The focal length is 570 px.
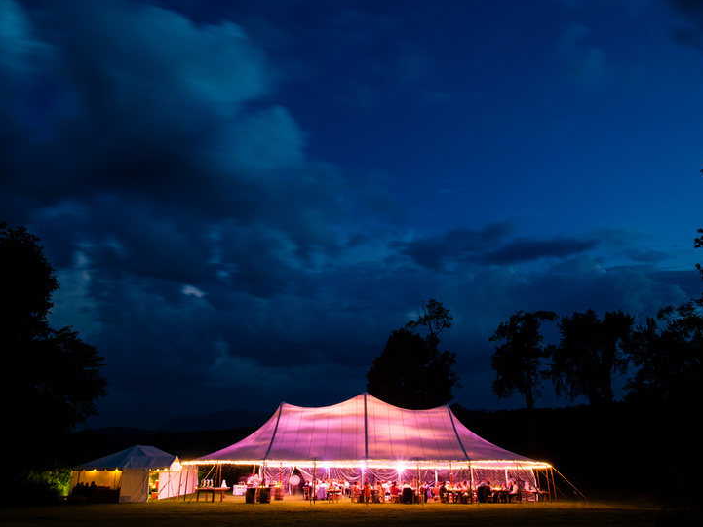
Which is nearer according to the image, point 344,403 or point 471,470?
point 471,470

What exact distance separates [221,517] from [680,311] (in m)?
18.9

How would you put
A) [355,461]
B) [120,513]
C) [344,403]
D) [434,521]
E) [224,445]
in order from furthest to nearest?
[224,445] → [344,403] → [355,461] → [120,513] → [434,521]

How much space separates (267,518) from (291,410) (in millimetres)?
10139

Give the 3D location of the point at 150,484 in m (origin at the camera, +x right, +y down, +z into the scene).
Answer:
(-8.71, 9.61, 24.85)

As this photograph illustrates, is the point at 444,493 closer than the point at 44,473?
Yes

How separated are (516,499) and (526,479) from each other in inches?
64.5

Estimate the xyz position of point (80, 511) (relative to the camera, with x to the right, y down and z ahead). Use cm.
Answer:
(-795, 730, 1685)

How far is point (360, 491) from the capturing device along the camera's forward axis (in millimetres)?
20524

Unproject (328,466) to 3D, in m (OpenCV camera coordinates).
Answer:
(-0.80, 6.97, 19.53)

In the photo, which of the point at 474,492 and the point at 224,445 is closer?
the point at 474,492

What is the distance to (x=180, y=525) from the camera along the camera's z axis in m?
11.9

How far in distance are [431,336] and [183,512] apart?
25.3m

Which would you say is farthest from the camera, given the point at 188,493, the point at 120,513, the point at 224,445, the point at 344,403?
the point at 224,445

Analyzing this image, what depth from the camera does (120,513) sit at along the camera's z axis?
621 inches

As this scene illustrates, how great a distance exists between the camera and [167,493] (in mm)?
25379

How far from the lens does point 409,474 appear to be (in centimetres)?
2319

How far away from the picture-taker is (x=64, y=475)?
81.6ft

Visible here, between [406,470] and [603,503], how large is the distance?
7.40 metres

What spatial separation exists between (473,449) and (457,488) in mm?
1485

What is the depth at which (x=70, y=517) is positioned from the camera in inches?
572

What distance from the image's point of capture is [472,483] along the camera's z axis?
19697 mm

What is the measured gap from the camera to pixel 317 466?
2072 cm
